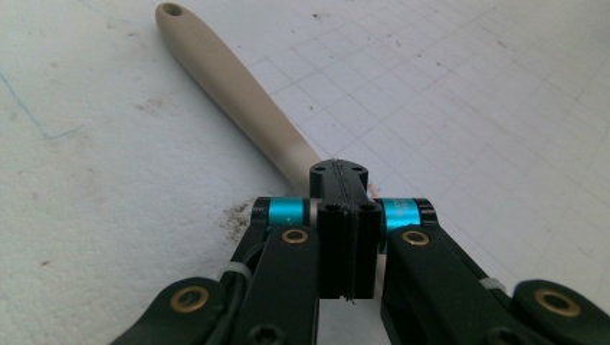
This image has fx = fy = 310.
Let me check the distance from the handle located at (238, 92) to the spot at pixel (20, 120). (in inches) 3.5 inches
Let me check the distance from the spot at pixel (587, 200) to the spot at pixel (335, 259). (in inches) 6.5 inches
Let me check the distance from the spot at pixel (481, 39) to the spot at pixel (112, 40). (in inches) 9.8 inches
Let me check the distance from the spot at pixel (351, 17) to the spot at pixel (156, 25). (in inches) 5.0 inches
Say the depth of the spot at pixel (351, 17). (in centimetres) 22.0 centimetres
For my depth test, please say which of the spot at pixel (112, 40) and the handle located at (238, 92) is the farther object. The spot at pixel (112, 40)
